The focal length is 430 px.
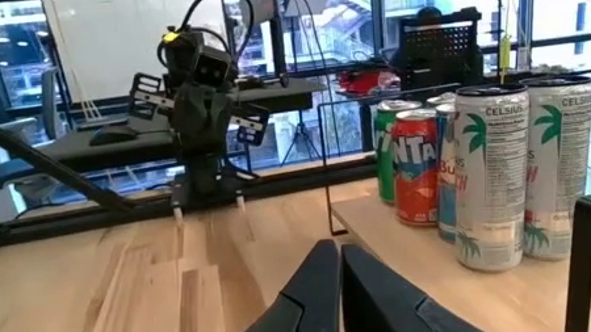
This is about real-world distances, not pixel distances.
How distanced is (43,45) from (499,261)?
379.2 centimetres

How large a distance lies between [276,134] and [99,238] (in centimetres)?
291.4

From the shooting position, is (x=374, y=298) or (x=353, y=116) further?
(x=353, y=116)

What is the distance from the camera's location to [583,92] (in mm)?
327

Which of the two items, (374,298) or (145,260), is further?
(145,260)

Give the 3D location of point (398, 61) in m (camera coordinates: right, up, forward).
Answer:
(0.612, 0.619, 2.516)

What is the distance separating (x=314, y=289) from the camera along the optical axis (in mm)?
75

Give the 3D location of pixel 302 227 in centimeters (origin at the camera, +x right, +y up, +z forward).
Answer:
(1.1, -9.1, 62.3)

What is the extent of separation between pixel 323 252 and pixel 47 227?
0.752 m

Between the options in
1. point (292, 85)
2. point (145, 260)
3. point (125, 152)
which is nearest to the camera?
point (145, 260)

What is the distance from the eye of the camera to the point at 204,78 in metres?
0.598

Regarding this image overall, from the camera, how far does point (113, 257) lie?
601 millimetres

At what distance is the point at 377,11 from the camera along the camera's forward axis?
3703 millimetres

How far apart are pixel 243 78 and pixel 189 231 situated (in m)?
0.829

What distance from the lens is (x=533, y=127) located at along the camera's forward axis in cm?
33.4

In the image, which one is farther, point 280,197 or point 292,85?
point 292,85

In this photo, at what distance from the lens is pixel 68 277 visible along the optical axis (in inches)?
21.81

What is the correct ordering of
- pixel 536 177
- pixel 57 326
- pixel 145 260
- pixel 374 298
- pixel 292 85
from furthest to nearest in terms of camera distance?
pixel 292 85
pixel 145 260
pixel 57 326
pixel 536 177
pixel 374 298

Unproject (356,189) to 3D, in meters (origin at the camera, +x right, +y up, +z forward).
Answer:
(0.110, -0.043, 0.754)

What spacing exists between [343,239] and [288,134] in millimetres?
3038

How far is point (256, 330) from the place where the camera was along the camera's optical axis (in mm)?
62

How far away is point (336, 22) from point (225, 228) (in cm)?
330.5

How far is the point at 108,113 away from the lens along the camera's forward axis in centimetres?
328.8
